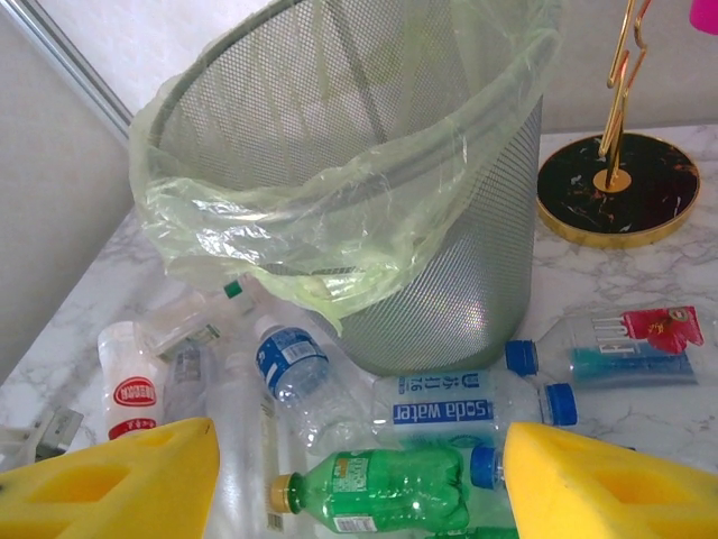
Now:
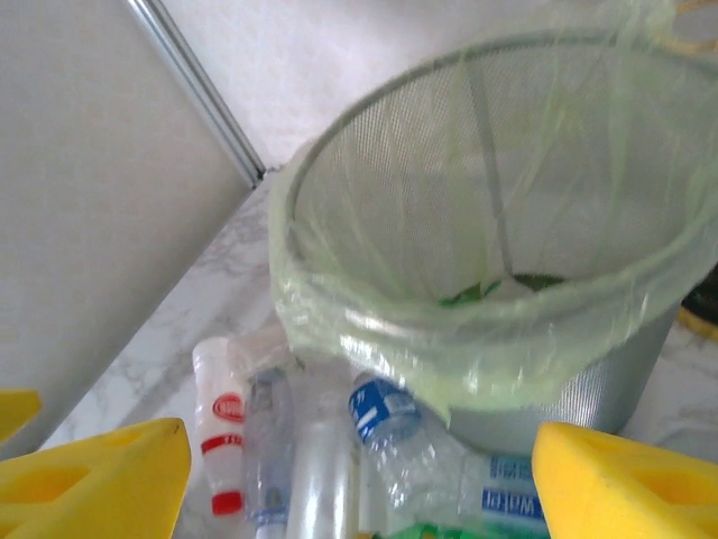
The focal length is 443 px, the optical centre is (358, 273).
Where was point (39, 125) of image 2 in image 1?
out of view
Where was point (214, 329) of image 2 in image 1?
[123, 317]
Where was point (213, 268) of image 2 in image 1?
[118, 259]
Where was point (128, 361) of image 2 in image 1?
[30, 366]
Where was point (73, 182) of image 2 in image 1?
out of view
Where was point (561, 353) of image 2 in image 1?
[404, 211]
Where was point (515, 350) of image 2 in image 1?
[359, 213]
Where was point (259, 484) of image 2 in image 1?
hidden
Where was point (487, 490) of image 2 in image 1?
[397, 407]
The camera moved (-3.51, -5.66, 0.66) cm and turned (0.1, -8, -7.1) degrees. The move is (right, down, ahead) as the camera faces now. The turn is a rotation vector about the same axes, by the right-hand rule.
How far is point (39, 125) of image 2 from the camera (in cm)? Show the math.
Same point in image 1: out of view, so can't triangulate
Depth ≈ 63.3 cm
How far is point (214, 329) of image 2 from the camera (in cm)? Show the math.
Same point in image 1: (123, 317)
Lens distortion: small
Corrected for the turn = (123, 317) rotated by (-0.1, 8, 7.1) degrees = (194, 291)
Shift in y = 291 − 329 = -38 px
Pixels from centre = 291 − 273 = 18 px
Depth = (focal length × move down − pixels from centre × move ahead) / shift = (443 × (-5.66) − 18 × 0.66) / (-38) = (-2507.38 − 11.88) / (-38) = -2519.26 / (-38) = 66.3 cm
